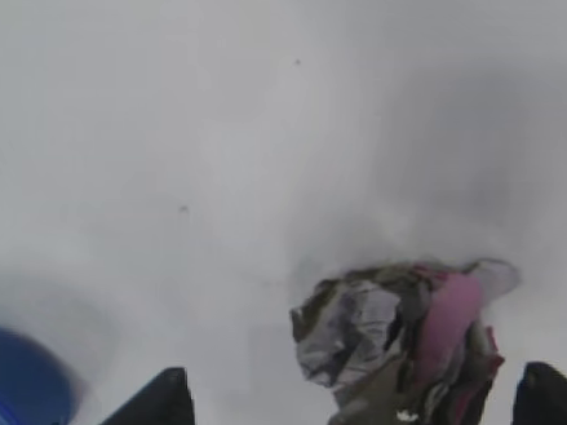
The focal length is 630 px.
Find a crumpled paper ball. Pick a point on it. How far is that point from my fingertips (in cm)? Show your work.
Where the fingertips would meet: pixel (349, 384), depth ≈ 12.1 cm
Crumpled paper ball: pixel (404, 361), depth ≈ 11.7 cm
Forward = object depth − fingertip depth = 11.7 − 12.1 = -0.4 cm
Right of the fingertips ≈ 1.0 cm
Down from the fingertips ≈ -0.5 cm
Total distance = √(forward² + right² + down²) = √((-0.4)² + 1.0² + (-0.5)²) = 1.2 cm
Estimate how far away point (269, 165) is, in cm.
12.8
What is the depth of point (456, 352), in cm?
12.1
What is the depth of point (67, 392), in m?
0.149
